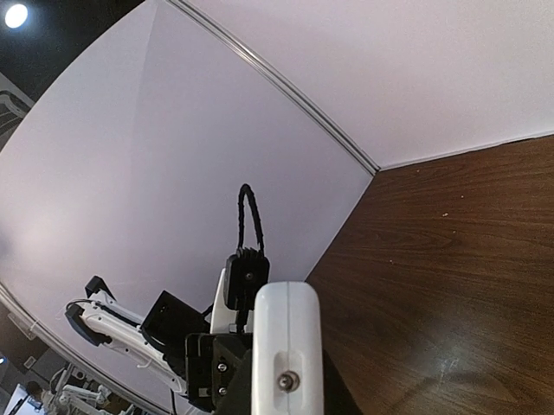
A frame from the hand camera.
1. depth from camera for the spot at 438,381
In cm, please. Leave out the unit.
29.1
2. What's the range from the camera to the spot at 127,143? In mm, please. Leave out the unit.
704
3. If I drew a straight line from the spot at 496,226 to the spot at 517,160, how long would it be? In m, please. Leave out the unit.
0.148
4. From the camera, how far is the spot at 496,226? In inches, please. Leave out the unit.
14.7
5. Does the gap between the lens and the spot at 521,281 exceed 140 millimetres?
yep
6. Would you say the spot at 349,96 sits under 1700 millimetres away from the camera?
yep
